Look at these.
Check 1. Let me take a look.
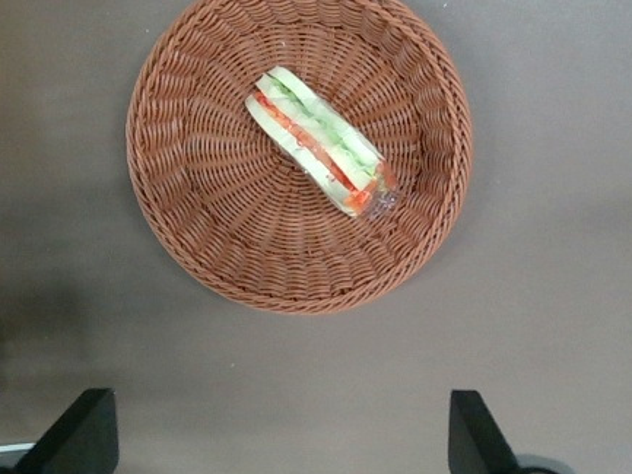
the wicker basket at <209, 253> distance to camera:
0.527 m
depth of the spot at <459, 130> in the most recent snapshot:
0.460 m
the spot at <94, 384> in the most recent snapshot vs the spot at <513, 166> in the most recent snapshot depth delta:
0.095 m
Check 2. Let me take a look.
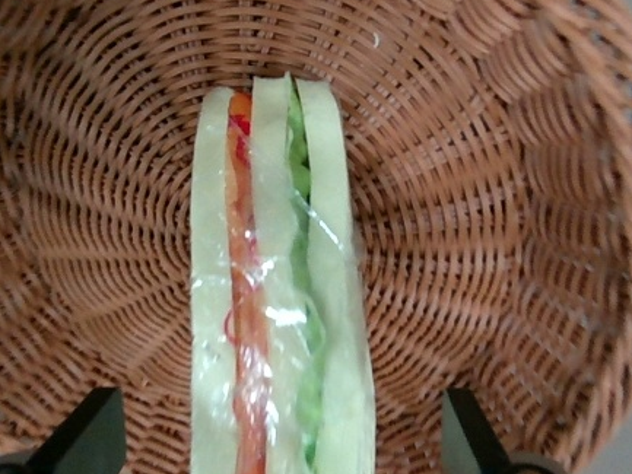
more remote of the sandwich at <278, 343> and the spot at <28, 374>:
the spot at <28, 374>
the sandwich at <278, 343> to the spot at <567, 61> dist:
0.114 m
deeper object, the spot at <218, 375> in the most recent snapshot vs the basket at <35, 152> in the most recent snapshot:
the basket at <35, 152> in the most recent snapshot
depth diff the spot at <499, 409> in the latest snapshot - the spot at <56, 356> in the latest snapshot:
-0.042 m
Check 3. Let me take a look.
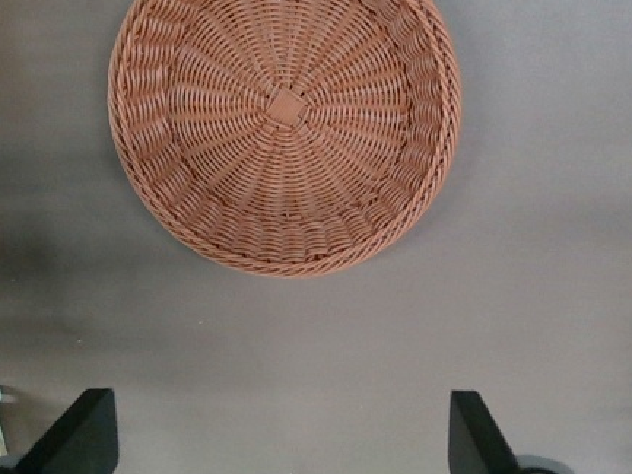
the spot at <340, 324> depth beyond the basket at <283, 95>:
0.090 m
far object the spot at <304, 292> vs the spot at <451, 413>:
the spot at <304, 292>
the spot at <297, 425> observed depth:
0.632 m
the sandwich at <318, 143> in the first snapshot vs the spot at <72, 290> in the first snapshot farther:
the spot at <72, 290> in the first snapshot
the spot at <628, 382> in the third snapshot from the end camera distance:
0.579 m
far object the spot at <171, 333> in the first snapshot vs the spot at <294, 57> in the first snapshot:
the spot at <171, 333> in the first snapshot
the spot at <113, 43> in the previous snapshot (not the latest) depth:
0.214 m
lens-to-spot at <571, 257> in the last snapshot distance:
0.549 m
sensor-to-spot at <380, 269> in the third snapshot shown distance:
0.564 m
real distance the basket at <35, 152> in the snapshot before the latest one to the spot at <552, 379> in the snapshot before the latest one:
0.225 m
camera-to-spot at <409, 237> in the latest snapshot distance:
0.551 m
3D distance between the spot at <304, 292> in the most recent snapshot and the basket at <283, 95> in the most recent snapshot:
0.198 m
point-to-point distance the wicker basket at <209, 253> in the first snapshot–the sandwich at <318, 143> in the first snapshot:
0.163 m
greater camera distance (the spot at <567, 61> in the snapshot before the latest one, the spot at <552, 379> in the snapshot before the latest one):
the spot at <552, 379> in the snapshot before the latest one
